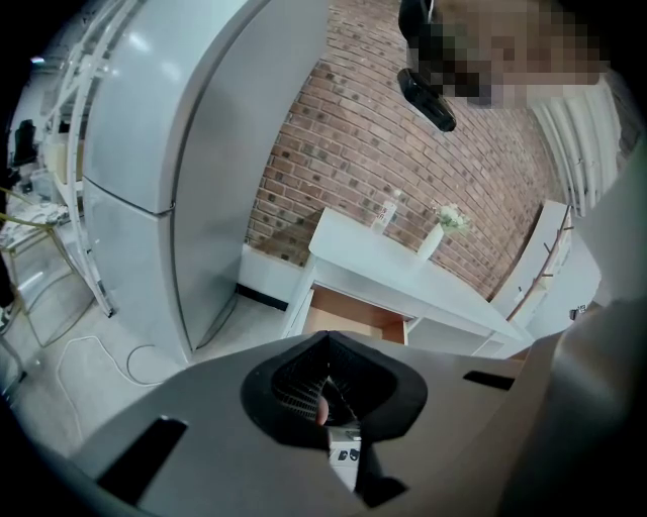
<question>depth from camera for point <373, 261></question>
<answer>12.5 inches</answer>
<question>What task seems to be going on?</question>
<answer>The gripper seems to be holding a small white item near a white cabinet, perhaps to put it away.</answer>
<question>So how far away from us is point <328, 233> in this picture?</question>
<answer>12.7 inches</answer>
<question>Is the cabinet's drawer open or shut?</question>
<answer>Open</answer>
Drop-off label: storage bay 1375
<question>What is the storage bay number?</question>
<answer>The storage bay number is 1375.</answer>
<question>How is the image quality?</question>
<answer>Wide-angle distortion, dark corners, slightly soft</answer>
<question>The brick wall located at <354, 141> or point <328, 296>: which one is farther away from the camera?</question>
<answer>the brick wall located at <354, 141></answer>
